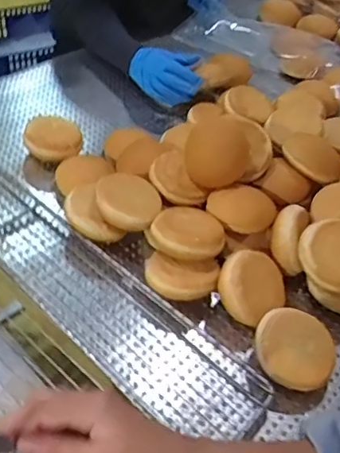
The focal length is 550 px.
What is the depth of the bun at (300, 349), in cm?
67.9
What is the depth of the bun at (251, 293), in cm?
72.4
